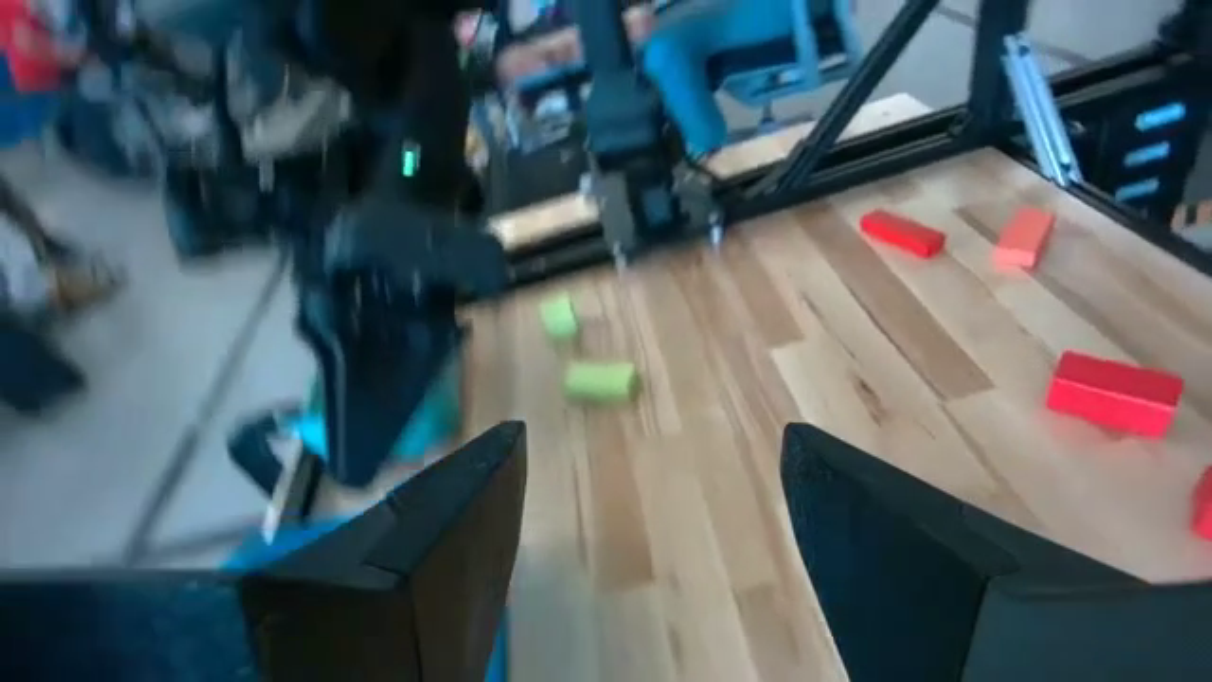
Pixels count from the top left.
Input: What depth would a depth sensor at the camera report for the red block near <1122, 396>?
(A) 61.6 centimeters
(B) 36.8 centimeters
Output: (B) 36.8 centimeters
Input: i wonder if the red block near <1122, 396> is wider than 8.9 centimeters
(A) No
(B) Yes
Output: (A) No
